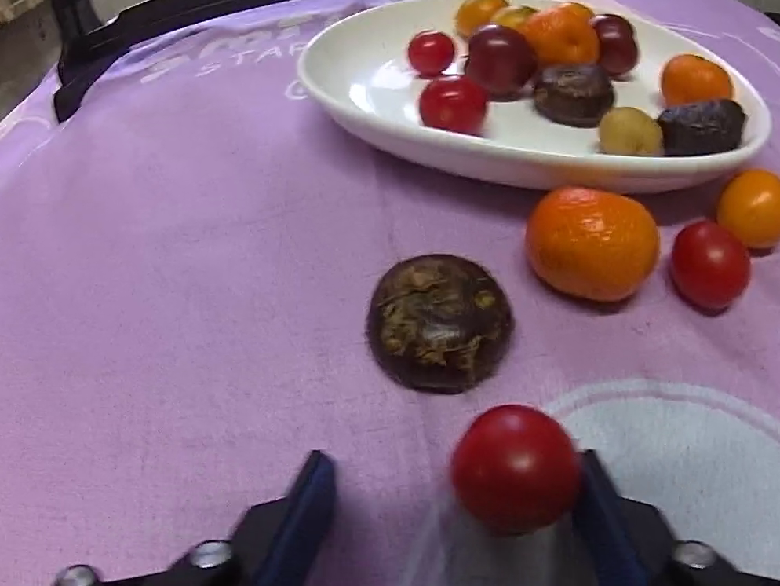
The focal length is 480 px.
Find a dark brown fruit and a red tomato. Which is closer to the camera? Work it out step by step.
Dark brown fruit: pixel (439, 318), depth ≈ 13.0 cm
Red tomato: pixel (517, 463), depth ≈ 9.9 cm
Compare the depths: 9.9 < 13.0
Answer: red tomato
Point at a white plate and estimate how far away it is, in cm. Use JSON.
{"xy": [355, 70], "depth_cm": 24.3}
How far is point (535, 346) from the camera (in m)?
0.15
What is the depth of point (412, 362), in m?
0.13
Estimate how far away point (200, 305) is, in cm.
15.7
